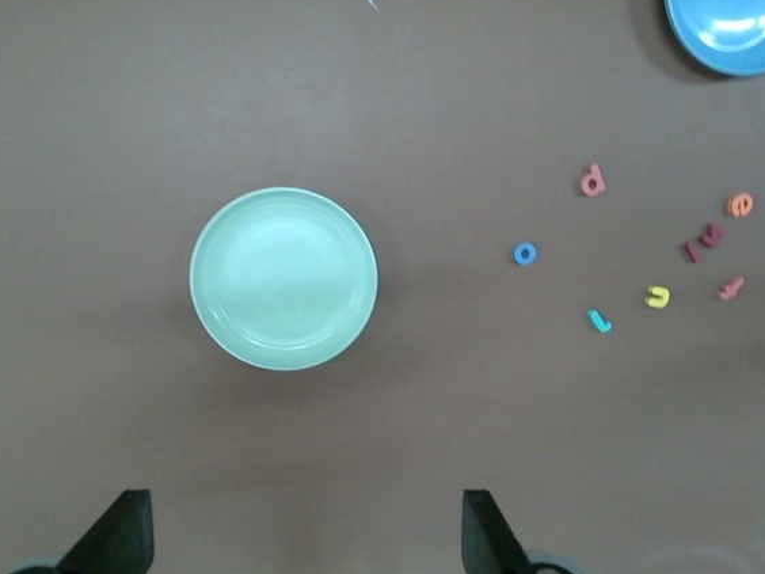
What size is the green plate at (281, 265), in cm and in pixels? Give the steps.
True size ~ 19.6 cm
Edge pixels: (190, 278), (376, 278)
Apparent size = 376 - 190 = 186 px
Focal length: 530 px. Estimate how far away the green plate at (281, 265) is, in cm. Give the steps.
Depth = focal length * true size / apparent size = 530 * 19.6 / 186 = 55.8 cm
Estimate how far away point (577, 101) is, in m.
0.571
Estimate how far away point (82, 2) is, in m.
0.507
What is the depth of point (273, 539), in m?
0.652
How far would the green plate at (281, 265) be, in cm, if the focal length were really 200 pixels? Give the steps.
Depth = focal length * true size / apparent size = 200 * 19.6 / 186 = 21.1 cm
